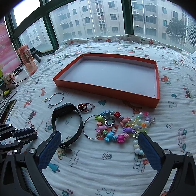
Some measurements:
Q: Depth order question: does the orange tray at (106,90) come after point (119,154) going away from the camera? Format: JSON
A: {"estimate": true}
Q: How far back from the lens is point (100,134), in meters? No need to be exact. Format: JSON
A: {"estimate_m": 0.16}
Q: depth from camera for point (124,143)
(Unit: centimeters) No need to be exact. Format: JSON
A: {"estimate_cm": 14}
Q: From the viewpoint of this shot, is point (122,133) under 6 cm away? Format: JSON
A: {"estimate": false}
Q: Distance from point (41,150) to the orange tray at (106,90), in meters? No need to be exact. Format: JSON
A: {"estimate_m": 0.17}
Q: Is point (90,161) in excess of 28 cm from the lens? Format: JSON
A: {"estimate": false}
